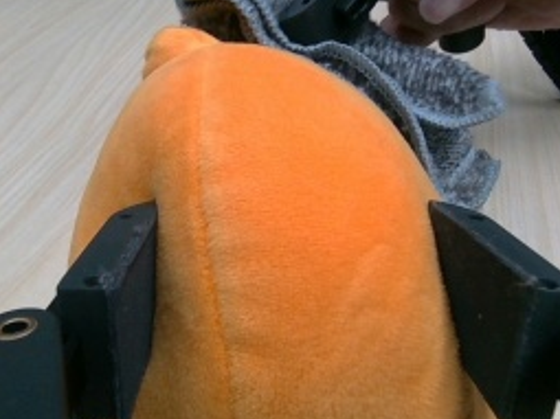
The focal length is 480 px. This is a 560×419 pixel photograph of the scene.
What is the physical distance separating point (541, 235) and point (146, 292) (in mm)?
216

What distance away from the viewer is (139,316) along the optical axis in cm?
7.2

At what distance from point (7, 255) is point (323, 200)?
0.195 metres

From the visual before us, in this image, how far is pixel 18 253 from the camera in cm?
21.9

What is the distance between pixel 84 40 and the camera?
38.6cm

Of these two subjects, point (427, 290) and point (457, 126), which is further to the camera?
point (457, 126)

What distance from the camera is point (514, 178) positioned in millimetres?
265

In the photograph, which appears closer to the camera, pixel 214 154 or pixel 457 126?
pixel 214 154

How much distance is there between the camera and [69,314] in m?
0.061

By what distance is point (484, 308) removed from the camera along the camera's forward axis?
7.7 cm

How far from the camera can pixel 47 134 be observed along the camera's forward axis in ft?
0.946

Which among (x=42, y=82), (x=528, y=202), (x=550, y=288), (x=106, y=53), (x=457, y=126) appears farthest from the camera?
(x=106, y=53)

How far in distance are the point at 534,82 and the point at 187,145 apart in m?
0.329

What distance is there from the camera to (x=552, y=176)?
10.50 inches

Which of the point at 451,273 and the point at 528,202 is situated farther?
the point at 528,202

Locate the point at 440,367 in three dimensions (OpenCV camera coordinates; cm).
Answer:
(2.6, 2.6, 8.0)

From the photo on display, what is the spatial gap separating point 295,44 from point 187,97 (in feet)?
0.245

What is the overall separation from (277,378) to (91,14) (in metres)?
0.447

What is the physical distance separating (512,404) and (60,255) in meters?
0.202

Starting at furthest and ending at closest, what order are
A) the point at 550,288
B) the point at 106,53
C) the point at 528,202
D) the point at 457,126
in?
the point at 106,53, the point at 528,202, the point at 457,126, the point at 550,288

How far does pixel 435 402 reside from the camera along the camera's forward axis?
0.253ft

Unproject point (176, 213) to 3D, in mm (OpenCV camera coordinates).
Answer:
(-18, 1, 81)

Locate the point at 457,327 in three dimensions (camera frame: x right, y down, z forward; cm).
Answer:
(3.1, 2.1, 8.5)
